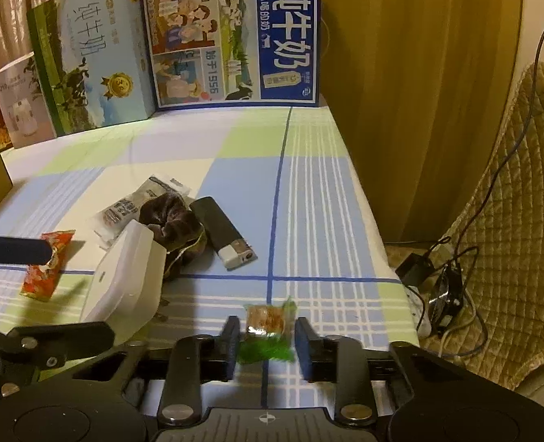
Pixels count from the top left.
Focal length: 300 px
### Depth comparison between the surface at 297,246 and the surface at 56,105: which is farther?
the surface at 56,105

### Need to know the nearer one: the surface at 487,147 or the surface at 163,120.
the surface at 163,120

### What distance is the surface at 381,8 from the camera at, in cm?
44.6cm

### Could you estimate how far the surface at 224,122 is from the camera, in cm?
43.4cm

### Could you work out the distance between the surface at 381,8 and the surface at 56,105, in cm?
62.6cm

